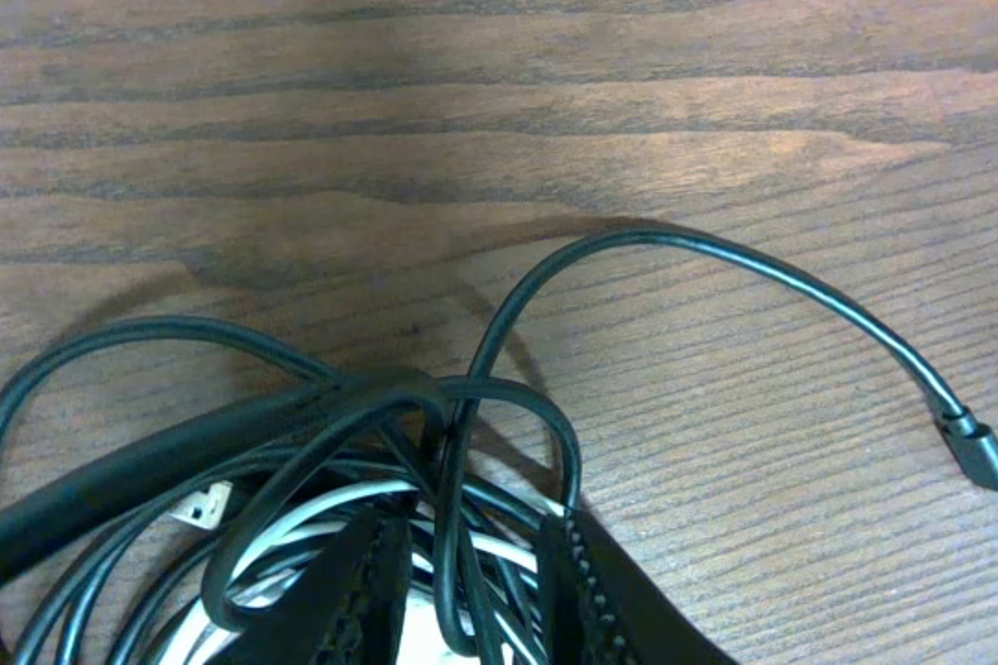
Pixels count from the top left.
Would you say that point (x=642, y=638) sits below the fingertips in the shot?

Yes.

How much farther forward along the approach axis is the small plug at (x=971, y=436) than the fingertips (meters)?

It's 0.070 meters.

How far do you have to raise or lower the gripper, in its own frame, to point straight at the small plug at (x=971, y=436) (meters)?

You'd move 0.029 meters down.

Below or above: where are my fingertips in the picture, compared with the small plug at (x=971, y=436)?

The fingertips appear below the small plug at (x=971, y=436) in the picture.

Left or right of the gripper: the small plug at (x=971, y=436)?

The answer is right.

